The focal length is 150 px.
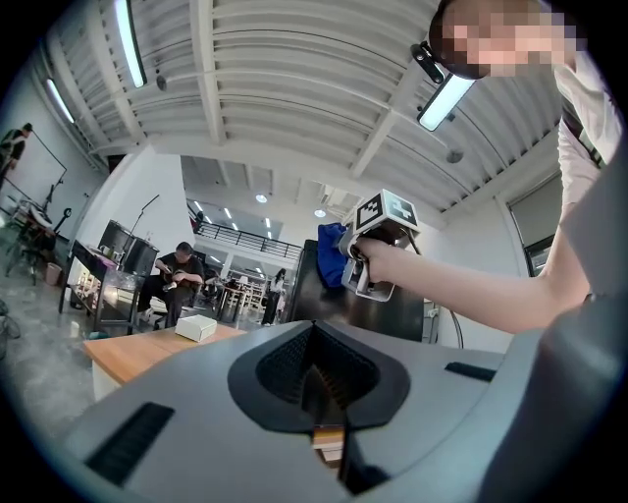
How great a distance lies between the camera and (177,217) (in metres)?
3.22

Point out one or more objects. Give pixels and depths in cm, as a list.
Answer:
- fridge (314, 295): 33.4 cm
- cloth (332, 252): 33.2 cm

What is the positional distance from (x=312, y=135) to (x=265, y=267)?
4760 mm

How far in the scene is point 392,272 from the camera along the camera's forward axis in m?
0.20

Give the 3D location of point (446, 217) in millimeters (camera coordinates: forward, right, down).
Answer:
(2112, 2440, -575)

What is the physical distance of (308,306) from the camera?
32.4 centimetres

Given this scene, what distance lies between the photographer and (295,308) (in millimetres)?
318

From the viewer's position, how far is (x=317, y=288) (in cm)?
34.0

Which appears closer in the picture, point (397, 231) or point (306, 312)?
point (397, 231)

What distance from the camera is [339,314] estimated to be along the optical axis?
32.8 centimetres

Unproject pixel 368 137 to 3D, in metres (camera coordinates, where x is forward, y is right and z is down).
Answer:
(1.408, 0.645, -1.297)

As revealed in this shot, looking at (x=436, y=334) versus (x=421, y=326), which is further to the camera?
(x=436, y=334)

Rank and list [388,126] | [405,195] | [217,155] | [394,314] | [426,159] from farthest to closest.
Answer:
[405,195]
[217,155]
[426,159]
[388,126]
[394,314]

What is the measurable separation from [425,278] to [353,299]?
0.20m

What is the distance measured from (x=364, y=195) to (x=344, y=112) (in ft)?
3.66

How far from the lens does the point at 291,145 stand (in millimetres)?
1731

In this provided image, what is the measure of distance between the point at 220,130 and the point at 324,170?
1.47 metres

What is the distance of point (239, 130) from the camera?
1.50 metres
